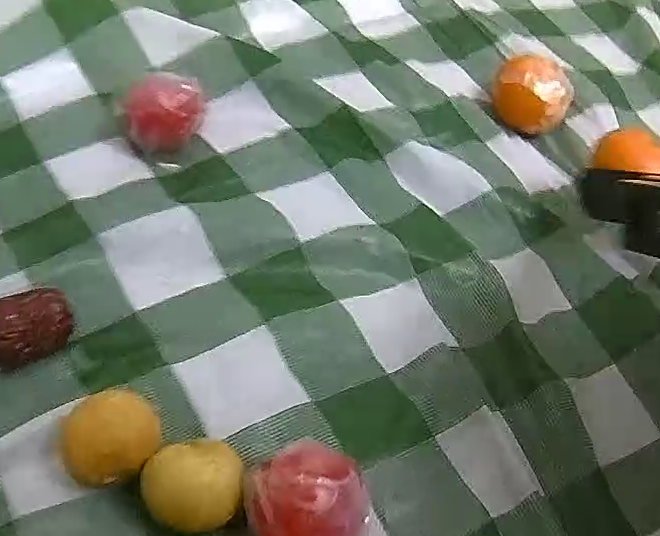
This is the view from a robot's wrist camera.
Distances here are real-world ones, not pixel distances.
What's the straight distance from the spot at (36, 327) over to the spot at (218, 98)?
Approx. 13.5 centimetres

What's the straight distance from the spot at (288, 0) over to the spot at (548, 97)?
Approx. 13.3 centimetres

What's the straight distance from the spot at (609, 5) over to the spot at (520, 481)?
Approx. 32.9 centimetres

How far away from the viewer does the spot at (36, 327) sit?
Approx. 21.2 centimetres

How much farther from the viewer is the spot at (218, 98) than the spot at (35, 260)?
Approx. 6.5 centimetres

